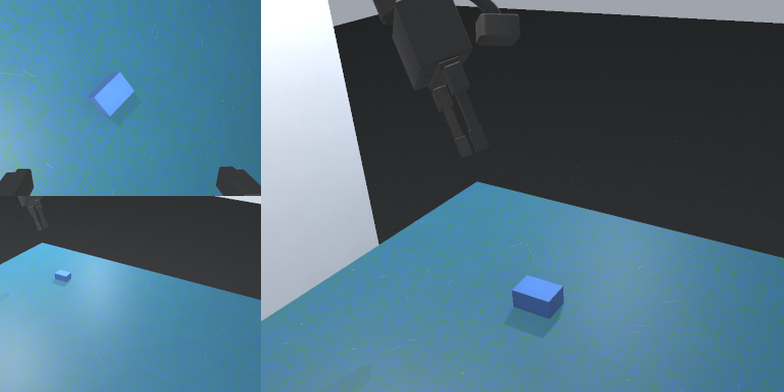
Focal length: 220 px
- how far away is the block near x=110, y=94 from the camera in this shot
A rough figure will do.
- 0.25m
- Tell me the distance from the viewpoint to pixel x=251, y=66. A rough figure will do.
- 0.41m
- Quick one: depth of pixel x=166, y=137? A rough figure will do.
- 0.32m
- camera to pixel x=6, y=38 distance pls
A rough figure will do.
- 0.21m
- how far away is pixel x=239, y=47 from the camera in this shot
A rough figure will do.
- 0.39m
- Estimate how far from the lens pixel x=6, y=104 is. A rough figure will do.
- 0.21m
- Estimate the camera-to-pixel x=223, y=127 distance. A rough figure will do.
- 0.38m
